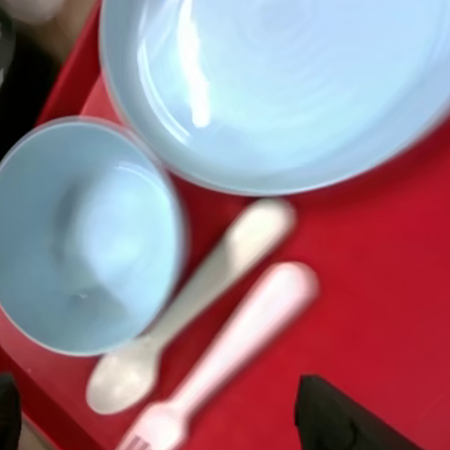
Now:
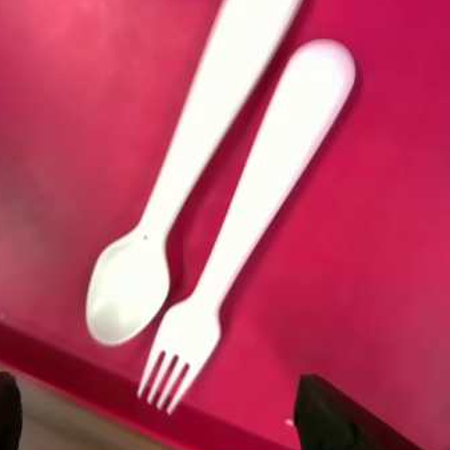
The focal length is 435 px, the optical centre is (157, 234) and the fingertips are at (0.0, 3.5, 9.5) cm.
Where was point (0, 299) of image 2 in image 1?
[32, 356]
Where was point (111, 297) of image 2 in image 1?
[111, 380]
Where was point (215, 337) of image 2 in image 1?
[182, 439]
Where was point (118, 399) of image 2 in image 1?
out of view
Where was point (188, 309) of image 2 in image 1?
[166, 411]
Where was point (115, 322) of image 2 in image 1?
[106, 397]
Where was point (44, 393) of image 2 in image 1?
[37, 439]
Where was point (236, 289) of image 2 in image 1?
[205, 409]
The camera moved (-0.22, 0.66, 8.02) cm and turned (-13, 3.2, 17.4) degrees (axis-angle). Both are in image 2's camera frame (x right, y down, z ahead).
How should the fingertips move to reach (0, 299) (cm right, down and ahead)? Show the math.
Match in image 1: (32, 356)
Lens distortion: small
Corrected for the turn = (32, 356) rotated by (13, -3.2, -17.4) degrees = (39, 291)
Shift in x = 39 - 0 = 39 px
Pixels from centre = 39 - 157 = -118 px
Depth = (focal length × move right - pixels from centre × move ahead) / shift = (435 × (-0.22) - (-118) × 8.02) / 39 = (-95.7 - (-946.36)) / 39 = 850.66 / 39 = 21.8 cm
Right of the camera = (x - centre x) × depth / focal length = (0 - 157) × 21.8 / 435 = -7.9 cm
Down from the camera = (y - centre y) × depth / focal length = (299 - 234) × 21.8 / 435 = 3.3 cm
Offset = (right, down, depth) - fingertips = (-7.9, 3.3, 21.8) - (0.0, 3.5, 9.5) = (-7.9, -0.2, 12.3) cm
Between the fingers? no
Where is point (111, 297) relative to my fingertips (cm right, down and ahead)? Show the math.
Match in image 1: (111, 380)
Lens distortion: small
Corrected for the turn = (111, 380) rotated by (13, -3.2, -17.4) degrees = (119, 288)
Shift in y = 288 - 297 = -9 px, too small to triangulate
Estimated depth ≈ 18.8 cm
Right of the camera = (x - centre x) × depth / focal length = (111 - 157) × 18.8 / 435 = -2.0 cm
Down from the camera = (y - centre y) × depth / focal length = (297 - 234) × 18.8 / 435 = 2.7 cm
Offset = (right, down, depth) - fingertips = (-2.0, 2.7, 18.8) - (0.0, 3.5, 9.5) = (-2.0, -0.8, 9.3) cm
Between the fingers? no
